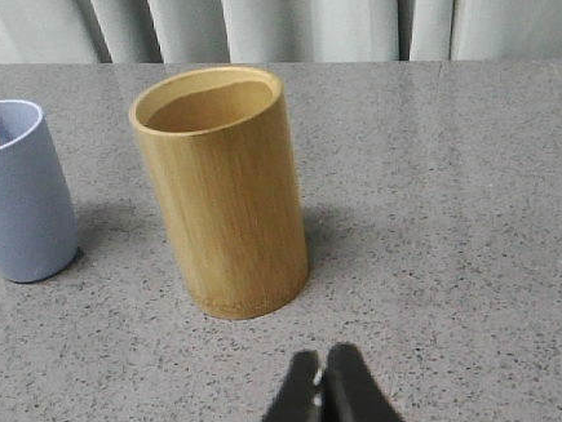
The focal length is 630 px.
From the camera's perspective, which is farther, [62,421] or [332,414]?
[62,421]

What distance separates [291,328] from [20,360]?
16.0cm

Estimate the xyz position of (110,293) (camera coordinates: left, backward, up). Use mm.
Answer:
(110, -422, -54)

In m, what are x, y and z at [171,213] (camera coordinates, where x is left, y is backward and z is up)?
(0.060, -0.352, -0.001)

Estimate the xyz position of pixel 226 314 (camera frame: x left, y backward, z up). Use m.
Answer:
(0.032, -0.383, -0.062)

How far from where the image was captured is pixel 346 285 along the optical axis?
397mm

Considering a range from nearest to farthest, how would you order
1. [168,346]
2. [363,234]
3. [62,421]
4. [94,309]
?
[62,421]
[168,346]
[94,309]
[363,234]

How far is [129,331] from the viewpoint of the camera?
1.280 ft

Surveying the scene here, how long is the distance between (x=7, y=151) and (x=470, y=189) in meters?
0.309

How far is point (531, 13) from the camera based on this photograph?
0.625 metres

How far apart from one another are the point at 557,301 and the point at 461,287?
0.055 meters

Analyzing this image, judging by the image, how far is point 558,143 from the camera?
1.637 ft

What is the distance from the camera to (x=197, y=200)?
0.334 m

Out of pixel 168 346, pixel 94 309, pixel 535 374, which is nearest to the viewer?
pixel 535 374

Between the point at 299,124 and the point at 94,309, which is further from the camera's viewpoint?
the point at 299,124

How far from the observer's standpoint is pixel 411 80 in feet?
2.054

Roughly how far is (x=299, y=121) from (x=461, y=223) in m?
0.209

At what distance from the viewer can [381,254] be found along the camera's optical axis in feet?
1.368

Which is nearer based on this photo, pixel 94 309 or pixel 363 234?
pixel 94 309

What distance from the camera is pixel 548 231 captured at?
41.2 cm

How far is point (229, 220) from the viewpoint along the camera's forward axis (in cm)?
34.1

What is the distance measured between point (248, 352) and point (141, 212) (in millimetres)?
179

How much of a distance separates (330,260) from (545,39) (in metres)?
0.388
